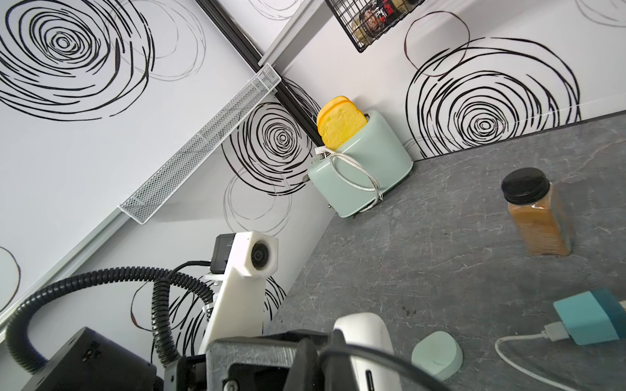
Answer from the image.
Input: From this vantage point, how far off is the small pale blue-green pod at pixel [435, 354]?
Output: ~326mm
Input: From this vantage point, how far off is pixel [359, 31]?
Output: ~500mm
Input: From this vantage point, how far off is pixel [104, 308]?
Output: ~550mm
